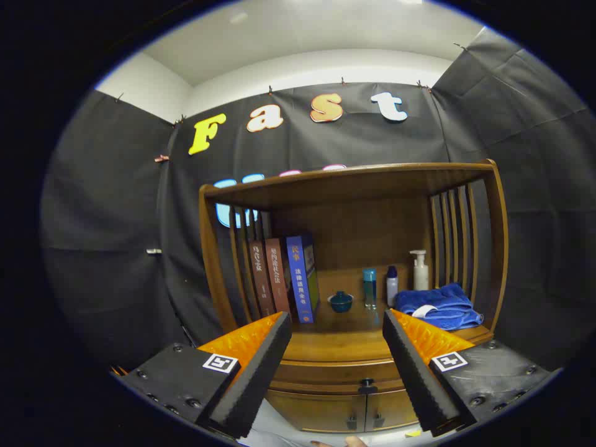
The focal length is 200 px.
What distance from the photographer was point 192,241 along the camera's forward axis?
939 mm

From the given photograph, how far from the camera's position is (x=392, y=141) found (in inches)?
32.92

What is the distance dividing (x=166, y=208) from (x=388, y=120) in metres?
1.293

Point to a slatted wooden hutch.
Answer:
(351,180)

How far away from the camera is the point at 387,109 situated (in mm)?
850

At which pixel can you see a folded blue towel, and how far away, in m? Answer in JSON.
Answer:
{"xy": [439, 306], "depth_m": 0.308}

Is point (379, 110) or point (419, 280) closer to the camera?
point (419, 280)

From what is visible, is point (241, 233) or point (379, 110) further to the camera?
point (379, 110)

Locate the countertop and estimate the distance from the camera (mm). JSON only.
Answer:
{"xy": [338, 344], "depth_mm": 331}

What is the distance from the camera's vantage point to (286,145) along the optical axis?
91.2 cm

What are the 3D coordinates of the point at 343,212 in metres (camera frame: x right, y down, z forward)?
(0.144, -0.043, 0.645)

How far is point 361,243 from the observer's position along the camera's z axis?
631mm

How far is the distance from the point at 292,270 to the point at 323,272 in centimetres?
17.8

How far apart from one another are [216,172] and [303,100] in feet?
2.088

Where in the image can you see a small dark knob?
(367, 386)

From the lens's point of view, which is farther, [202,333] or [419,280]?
[202,333]

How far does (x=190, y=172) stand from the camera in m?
0.976

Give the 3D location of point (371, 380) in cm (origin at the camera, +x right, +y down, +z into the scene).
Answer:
(12.5, 36.1, 26.6)

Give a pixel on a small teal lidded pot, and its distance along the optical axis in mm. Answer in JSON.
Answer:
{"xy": [341, 302], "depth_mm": 511}

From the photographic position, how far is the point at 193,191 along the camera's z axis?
3.153 ft

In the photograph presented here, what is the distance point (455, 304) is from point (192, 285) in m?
1.121

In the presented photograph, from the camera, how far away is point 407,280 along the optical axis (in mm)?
587

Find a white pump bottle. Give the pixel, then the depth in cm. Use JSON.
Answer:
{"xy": [419, 270], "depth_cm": 48.1}
